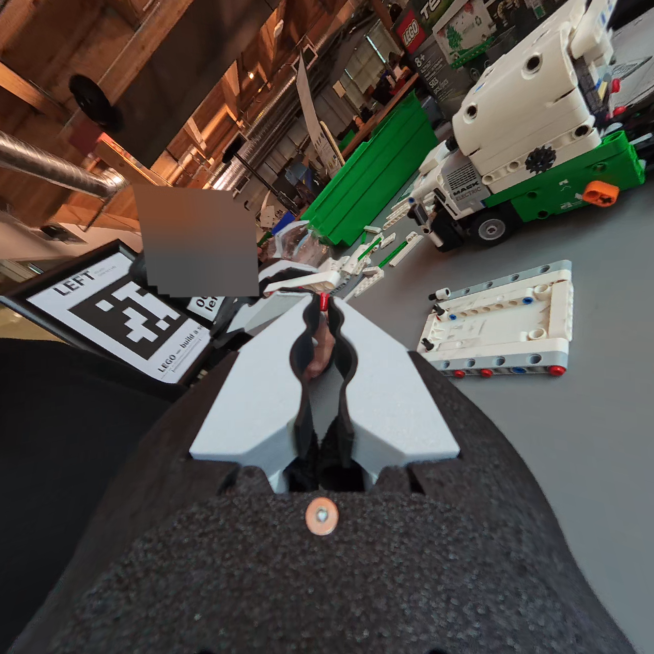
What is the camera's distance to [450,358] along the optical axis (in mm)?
176

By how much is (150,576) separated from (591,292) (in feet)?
0.658

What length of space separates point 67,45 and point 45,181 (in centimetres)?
134.9

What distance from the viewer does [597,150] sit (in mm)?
142

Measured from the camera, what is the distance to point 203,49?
10.675 feet

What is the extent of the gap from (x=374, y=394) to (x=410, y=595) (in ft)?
0.142

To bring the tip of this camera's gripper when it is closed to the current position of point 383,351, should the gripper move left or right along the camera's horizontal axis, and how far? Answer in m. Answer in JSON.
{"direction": "right", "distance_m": 0.021}

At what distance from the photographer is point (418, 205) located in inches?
8.80

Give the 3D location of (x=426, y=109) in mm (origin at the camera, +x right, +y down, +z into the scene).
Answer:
(223, -487, 615)

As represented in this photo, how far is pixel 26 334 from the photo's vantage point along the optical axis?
2455 mm

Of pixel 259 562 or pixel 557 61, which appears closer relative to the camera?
pixel 259 562

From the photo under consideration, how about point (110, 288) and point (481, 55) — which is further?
point (110, 288)

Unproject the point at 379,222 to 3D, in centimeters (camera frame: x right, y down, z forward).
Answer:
(9.9, -19.5, 51.5)

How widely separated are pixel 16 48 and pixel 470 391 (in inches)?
172.47

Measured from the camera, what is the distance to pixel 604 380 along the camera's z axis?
0.116 meters

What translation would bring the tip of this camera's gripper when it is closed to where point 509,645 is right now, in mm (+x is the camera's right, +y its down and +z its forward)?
(25, 58, -116)

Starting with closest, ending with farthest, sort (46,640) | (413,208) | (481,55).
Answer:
(46,640), (413,208), (481,55)

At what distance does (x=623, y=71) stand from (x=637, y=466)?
32.6 centimetres

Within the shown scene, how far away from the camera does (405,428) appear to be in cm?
6.9

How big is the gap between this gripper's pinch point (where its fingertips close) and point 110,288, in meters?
0.581

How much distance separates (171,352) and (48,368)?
28.6 cm

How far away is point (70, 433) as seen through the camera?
235mm

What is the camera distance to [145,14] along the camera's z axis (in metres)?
2.903

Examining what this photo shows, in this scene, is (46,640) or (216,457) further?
(216,457)

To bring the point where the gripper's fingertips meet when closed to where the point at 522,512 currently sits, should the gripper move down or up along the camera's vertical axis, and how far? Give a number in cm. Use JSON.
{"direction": "down", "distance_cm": 5.1}

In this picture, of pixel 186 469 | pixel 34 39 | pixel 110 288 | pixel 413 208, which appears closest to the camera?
pixel 186 469

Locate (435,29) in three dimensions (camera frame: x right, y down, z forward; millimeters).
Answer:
(155, -428, 394)
